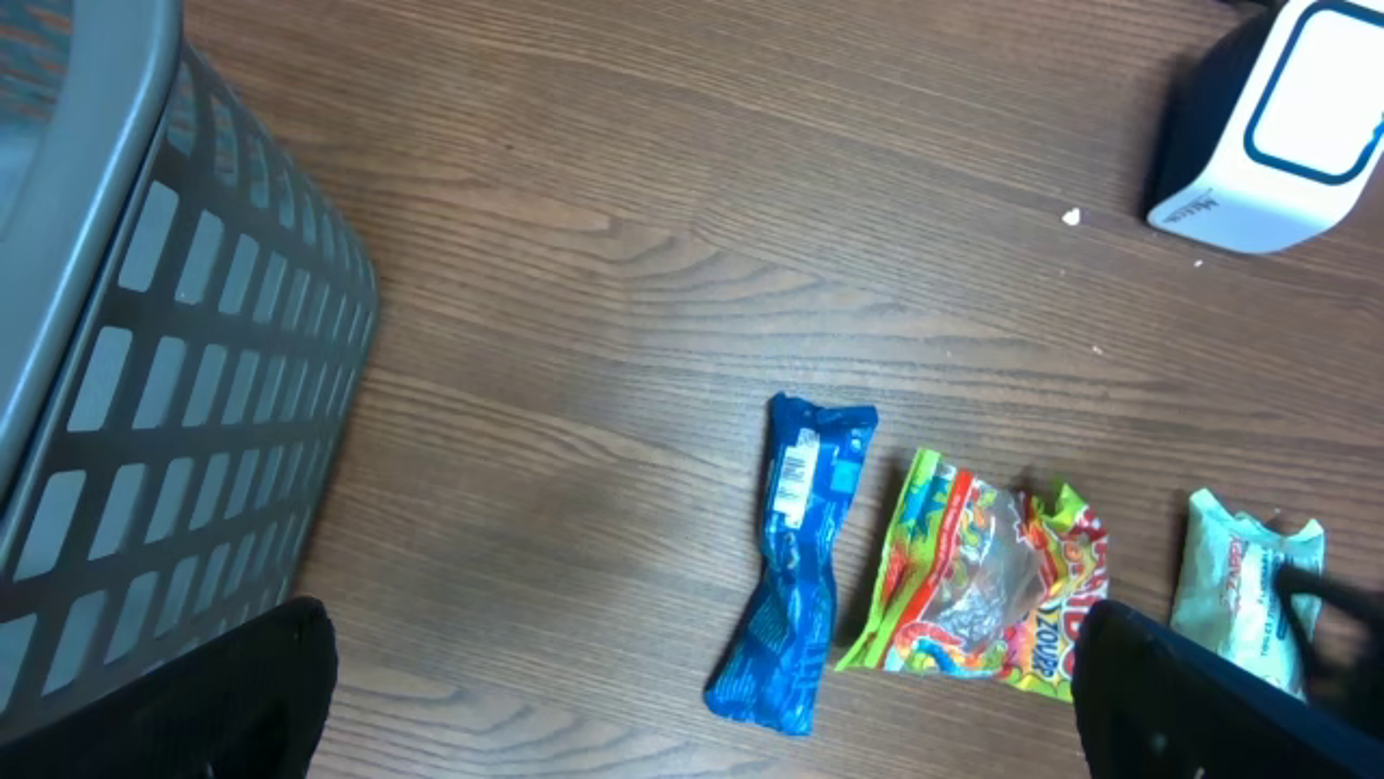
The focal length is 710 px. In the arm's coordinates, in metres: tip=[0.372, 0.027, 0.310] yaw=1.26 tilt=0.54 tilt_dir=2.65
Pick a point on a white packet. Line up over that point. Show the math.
White packet: at (1227, 609)
Going straight down, the gripper lands at: (635, 487)
Offset right in the picture ≈ 0.337 m
Offset up in the picture ≈ -0.067 m
Picture right, in the arm's axes = (cos(yaw), sin(yaw)) = (cos(1.26), sin(1.26)) = (0.306, 0.952)
Picture up, in the arm's axes = (-sin(yaw), cos(yaw)) = (-0.952, 0.306)
Move = offset right × picture right + offset up × picture up = 0.337 × (0.306, 0.952) + (-0.067) × (-0.952, 0.306) = (0.167, 0.300) m
Target = tip + move = (0.372, 0.027) + (0.167, 0.300) = (0.539, 0.327) m
Distance to move = √(0.167² + 0.300²) = 0.343 m
Lined up before the move (within 0.02 m)? 0.343 ≥ 0.02, so no
